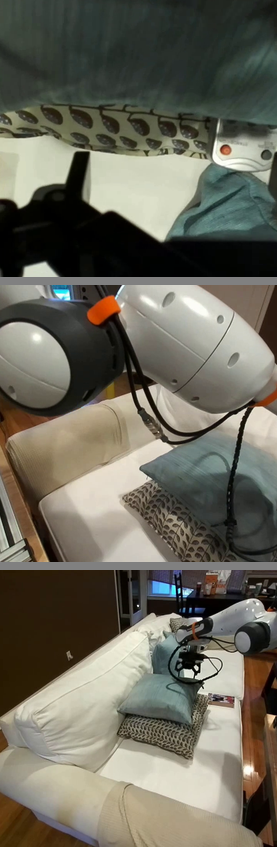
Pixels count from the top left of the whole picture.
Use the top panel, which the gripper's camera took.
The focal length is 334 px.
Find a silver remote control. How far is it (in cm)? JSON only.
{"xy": [245, 149], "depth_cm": 22.4}
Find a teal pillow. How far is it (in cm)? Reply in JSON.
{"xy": [163, 51], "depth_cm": 11.8}
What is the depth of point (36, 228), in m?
0.11
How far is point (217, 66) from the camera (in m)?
0.12
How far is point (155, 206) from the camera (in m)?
0.40
